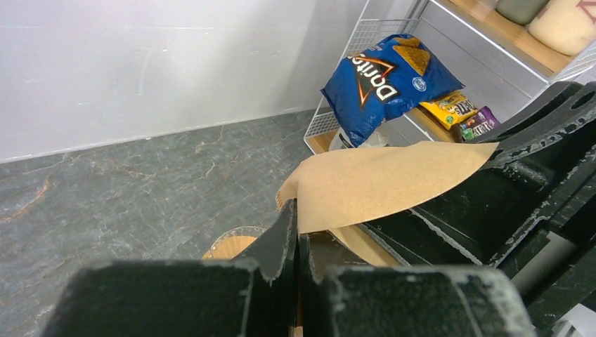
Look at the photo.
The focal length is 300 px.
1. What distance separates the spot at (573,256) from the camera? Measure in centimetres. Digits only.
10.6
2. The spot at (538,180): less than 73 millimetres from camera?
No.
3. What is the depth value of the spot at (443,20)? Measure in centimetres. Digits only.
61.9
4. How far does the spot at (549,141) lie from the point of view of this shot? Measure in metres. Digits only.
0.103
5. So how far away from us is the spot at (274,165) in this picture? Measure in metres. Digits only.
0.688
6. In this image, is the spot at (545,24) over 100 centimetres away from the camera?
No.
